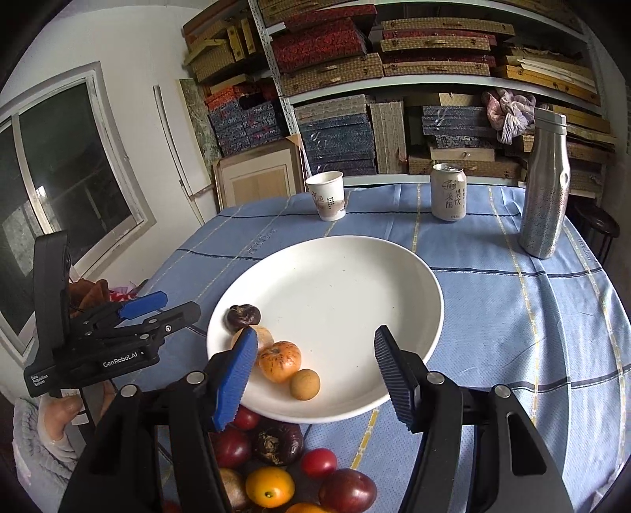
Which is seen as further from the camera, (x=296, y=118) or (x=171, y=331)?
(x=296, y=118)

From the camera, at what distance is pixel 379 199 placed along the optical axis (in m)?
0.486

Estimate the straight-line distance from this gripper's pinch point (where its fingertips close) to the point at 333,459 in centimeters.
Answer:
10.4

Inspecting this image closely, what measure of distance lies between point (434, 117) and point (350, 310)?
1.129 metres

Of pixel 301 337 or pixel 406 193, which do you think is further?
pixel 406 193

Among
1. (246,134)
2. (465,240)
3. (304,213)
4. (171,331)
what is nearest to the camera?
(171,331)

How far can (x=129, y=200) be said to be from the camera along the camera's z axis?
3.446 feet

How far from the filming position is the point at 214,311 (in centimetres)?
27.4

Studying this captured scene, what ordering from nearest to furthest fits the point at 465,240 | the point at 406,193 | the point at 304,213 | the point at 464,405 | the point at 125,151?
the point at 464,405 → the point at 465,240 → the point at 406,193 → the point at 304,213 → the point at 125,151

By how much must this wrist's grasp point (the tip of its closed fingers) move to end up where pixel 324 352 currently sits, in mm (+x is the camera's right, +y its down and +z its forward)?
(6, 48, 108)

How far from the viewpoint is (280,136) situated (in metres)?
1.297

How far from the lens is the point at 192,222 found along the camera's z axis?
55.29 inches

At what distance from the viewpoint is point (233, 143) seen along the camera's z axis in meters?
1.415

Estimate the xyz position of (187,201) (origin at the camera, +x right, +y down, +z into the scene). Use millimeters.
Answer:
(-827, -434, 1349)

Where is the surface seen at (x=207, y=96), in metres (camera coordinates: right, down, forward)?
(-0.767, -1.203, 1.254)

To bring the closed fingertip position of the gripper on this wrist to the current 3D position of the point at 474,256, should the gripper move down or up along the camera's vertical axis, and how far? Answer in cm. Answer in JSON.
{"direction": "up", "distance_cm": 5.4}

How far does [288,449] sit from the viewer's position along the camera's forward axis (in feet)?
0.493

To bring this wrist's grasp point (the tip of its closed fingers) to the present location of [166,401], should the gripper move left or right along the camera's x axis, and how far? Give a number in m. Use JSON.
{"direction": "left", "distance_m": 0.054}

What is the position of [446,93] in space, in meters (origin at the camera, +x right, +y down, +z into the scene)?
(0.627, -0.856, 0.826)

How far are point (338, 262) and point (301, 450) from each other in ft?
0.796

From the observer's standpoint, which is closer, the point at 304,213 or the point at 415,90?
the point at 304,213

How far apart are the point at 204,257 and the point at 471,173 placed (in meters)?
1.214

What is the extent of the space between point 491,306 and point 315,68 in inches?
49.58

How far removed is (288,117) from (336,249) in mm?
1168

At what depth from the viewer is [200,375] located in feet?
0.248

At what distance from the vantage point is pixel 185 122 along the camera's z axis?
3.895 feet

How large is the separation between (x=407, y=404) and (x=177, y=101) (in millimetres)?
1755
